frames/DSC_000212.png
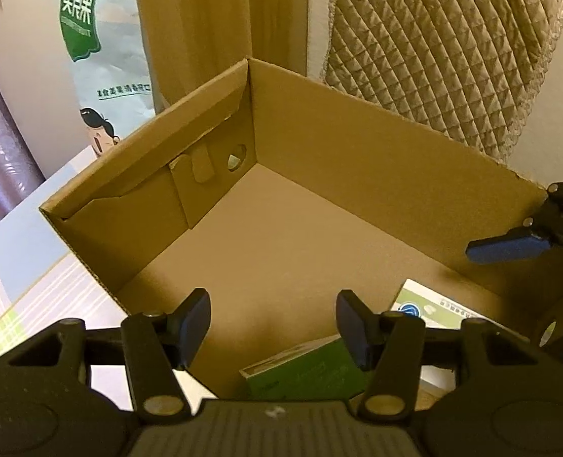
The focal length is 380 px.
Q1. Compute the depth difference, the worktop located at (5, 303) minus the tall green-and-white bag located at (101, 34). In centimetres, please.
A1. around 8.2 centimeters

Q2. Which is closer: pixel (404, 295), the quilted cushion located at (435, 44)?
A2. pixel (404, 295)

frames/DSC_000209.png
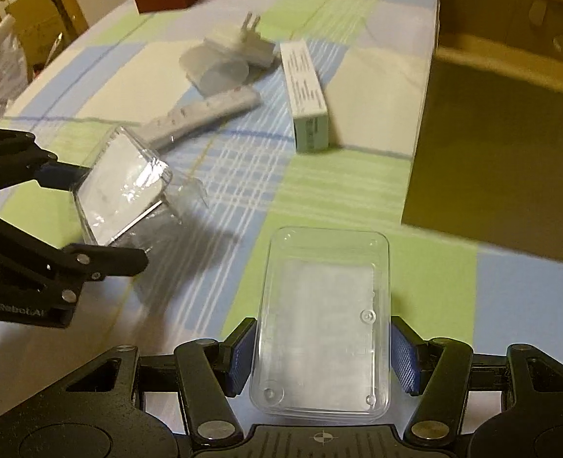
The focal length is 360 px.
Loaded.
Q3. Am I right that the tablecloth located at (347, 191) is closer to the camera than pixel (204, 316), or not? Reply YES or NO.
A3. NO

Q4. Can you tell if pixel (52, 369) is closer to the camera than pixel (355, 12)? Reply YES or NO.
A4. YES

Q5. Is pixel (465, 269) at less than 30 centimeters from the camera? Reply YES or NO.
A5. YES

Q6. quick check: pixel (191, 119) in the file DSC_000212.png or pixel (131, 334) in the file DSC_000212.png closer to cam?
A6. pixel (131, 334) in the file DSC_000212.png

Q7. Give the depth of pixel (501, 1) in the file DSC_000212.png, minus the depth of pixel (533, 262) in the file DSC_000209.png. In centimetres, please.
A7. 23.3 centimeters

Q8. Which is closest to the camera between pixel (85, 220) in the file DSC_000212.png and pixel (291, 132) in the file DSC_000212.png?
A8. pixel (85, 220) in the file DSC_000212.png

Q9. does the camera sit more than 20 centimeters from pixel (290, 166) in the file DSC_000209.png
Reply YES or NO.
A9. YES

